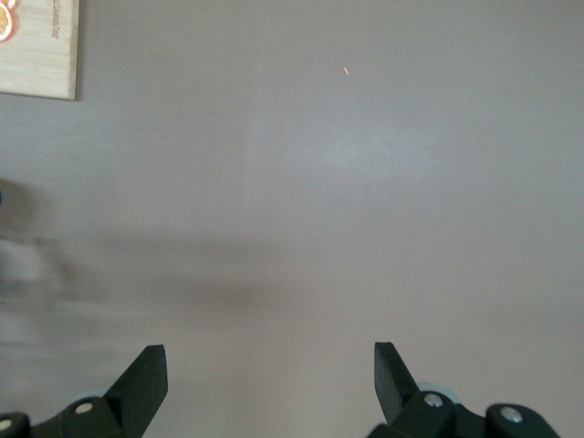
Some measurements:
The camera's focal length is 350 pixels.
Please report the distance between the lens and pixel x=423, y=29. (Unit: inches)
21.2
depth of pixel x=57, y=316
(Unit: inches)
22.9
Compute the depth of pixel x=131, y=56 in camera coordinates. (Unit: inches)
21.4
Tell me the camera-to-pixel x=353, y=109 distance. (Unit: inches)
21.7
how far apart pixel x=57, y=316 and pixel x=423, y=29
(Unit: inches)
29.4
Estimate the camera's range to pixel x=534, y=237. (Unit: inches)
22.4
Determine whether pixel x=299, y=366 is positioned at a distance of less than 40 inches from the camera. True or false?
true
